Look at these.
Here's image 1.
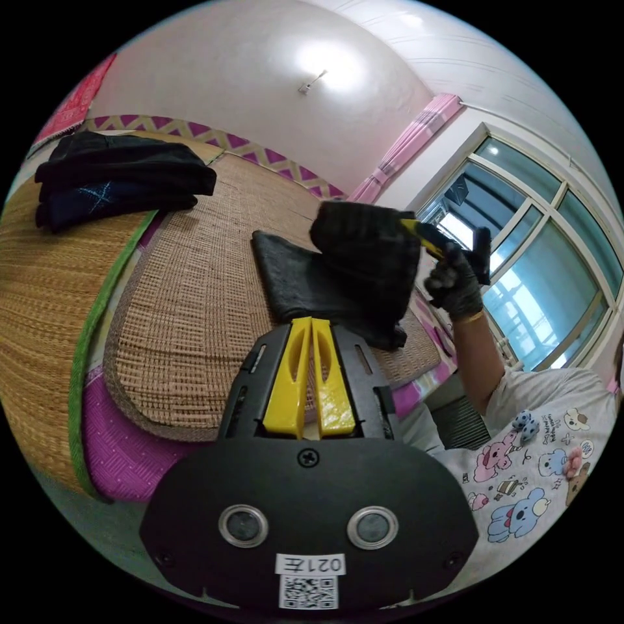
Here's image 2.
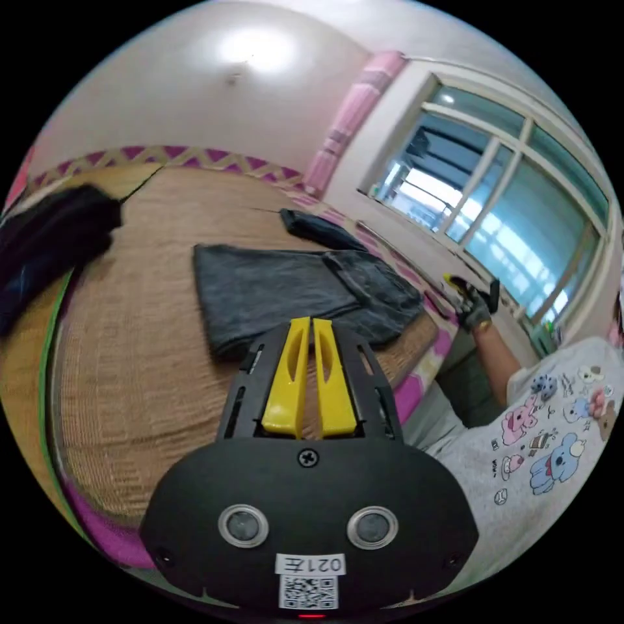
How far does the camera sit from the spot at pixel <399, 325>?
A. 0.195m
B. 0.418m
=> B.
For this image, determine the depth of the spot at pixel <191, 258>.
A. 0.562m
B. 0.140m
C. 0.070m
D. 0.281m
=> D.
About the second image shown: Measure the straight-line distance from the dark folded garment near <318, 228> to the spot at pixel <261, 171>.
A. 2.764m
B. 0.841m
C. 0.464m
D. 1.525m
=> D.
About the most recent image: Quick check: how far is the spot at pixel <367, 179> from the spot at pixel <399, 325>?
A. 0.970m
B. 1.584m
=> B.
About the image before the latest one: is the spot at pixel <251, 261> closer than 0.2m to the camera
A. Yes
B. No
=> B.
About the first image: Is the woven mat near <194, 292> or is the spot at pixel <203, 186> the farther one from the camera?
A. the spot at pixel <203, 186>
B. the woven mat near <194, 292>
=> A.
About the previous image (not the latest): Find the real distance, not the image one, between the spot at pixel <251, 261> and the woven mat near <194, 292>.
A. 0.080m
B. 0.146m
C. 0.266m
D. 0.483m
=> B.
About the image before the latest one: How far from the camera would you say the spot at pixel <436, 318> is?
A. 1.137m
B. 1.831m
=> A.
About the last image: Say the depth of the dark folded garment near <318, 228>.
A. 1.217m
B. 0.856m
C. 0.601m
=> C.
